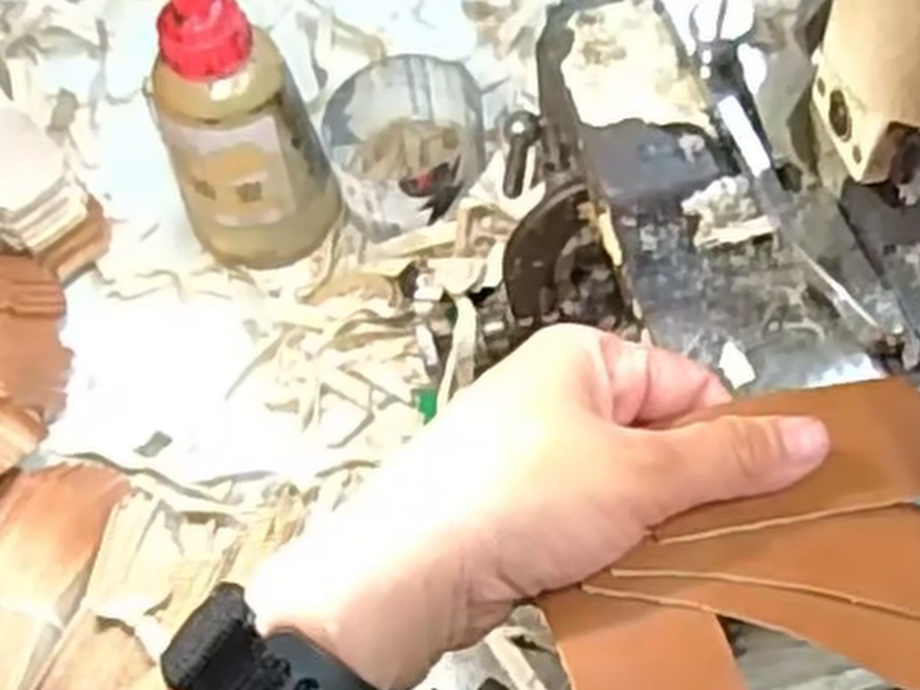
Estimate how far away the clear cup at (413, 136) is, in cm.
53.3
